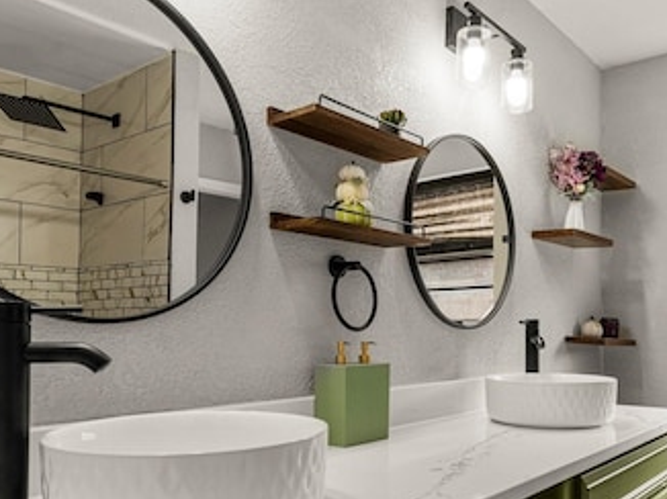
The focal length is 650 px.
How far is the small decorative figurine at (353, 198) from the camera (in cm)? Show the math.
Opposite edges: (353, 163), (353, 224)
Real size ≈ 14.1 cm
Size in pixels = 224 − 163 = 61 px
Distance from the camera = focal length × real size / size in pixels = 650 × 14.1 / 61 = 150.2 cm
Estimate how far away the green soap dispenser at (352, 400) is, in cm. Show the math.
Opposite edges: (345, 341), (345, 447)
Real size ≈ 23.3 cm
Size in pixels = 447 − 341 = 106 px
Distance from the camera = focal length × real size / size in pixels = 650 × 23.3 / 106 = 142.9 cm
